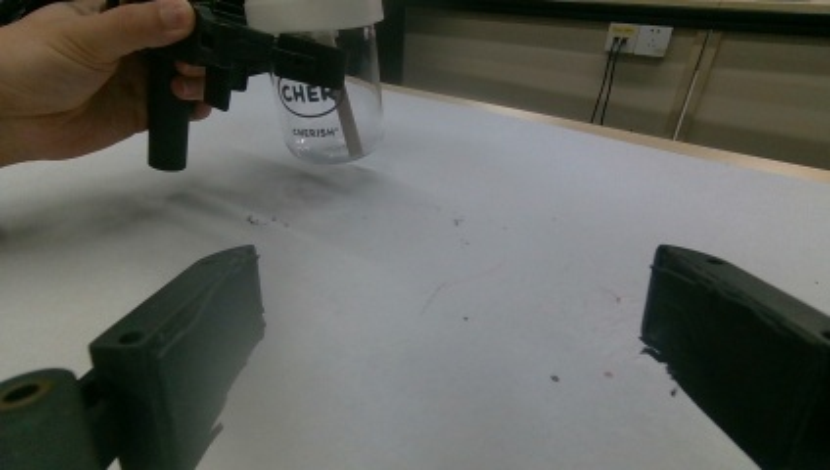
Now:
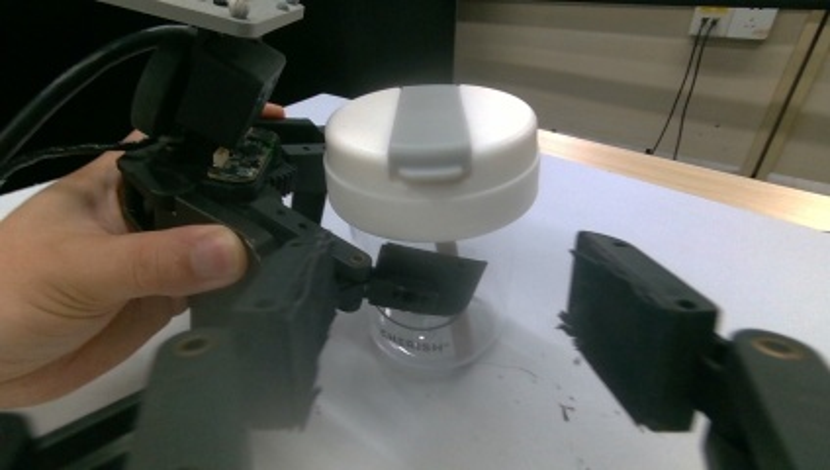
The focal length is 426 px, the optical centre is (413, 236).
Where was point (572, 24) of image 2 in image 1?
[508, 38]
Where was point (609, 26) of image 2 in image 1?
[540, 41]
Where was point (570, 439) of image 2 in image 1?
[458, 231]
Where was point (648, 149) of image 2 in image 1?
hidden
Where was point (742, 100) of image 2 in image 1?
[649, 109]
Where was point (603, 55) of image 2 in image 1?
[535, 66]
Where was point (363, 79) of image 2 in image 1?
hidden
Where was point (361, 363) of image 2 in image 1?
[317, 203]
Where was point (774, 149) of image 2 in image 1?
hidden
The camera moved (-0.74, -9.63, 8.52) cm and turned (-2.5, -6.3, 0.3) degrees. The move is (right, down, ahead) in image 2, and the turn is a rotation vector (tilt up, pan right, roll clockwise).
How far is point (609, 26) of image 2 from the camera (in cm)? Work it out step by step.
Match in image 1: (540, 41)
Lens distortion: small
With the camera's turn undone = (540, 41) rotated by (2.5, 6.3, -0.3) degrees = (595, 9)
Disparity in y = 9 − 26 = -17 px
Pixels from centre = 9 − 236 = -227 px
Depth = (focal length × move down − pixels from centre × move ahead) ÷ disparity = (426 × (-9.63) − (-227) × 8.52) ÷ (-17) = (-4102.38 − (-1934.04)) ÷ (-17) = -2168.34 ÷ (-17) = 127.5 cm
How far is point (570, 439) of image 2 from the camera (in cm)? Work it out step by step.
Match in image 1: (458, 231)
Lens distortion: small
With the camera's turn undone = (458, 231) rotated by (2.5, 6.3, -0.3) degrees = (506, 212)
Disparity in y = 212 − 439 = -227 px
Pixels from centre = 212 − 236 = -24 px
Depth = (focal length × move down − pixels from centre × move ahead) ÷ disparity = (426 × (-9.63) − (-24) × 8.52) ÷ (-227) = (-4102.38 − (-204.48)) ÷ (-227) = -3897.9 ÷ (-227) = 17.2 cm
